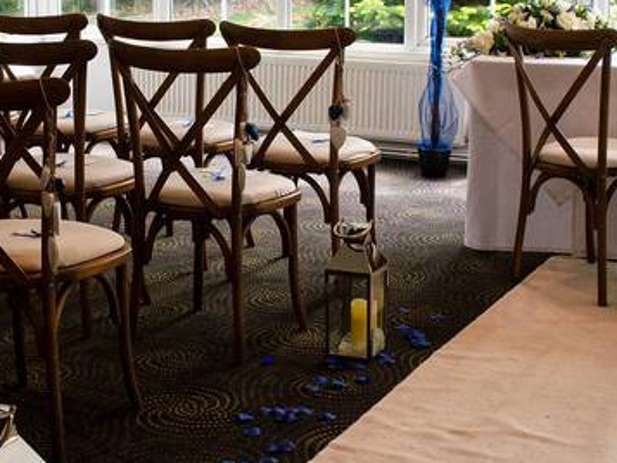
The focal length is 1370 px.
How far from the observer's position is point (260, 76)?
28.5ft

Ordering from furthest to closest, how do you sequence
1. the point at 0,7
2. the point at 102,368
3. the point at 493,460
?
the point at 0,7 → the point at 102,368 → the point at 493,460

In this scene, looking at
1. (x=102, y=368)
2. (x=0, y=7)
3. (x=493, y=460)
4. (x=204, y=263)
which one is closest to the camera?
(x=493, y=460)

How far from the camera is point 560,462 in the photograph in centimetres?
363

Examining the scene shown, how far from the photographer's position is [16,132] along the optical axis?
364 centimetres

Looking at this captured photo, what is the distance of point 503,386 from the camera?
13.7ft

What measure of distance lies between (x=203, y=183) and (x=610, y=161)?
1512 mm

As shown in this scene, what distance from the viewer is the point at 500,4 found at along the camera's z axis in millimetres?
8066

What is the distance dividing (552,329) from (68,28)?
6.72 feet

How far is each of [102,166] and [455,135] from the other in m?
3.38

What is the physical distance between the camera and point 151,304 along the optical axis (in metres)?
5.02

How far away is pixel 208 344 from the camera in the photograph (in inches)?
180

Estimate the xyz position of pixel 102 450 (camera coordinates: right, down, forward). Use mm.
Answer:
(-554, 587, 3698)

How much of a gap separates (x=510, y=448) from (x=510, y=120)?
207cm

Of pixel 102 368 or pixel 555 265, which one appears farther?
pixel 555 265

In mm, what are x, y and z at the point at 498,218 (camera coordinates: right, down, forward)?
(790, -56, 5785)

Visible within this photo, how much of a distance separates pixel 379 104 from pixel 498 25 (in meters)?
2.92

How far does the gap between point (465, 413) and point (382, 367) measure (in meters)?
0.47

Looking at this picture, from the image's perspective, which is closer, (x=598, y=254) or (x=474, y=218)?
(x=598, y=254)

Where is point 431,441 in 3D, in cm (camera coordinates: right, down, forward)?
(33, 56, 374)

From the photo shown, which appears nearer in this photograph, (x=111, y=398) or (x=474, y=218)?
(x=111, y=398)

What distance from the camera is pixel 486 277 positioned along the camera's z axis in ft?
17.9

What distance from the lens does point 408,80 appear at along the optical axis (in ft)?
26.9
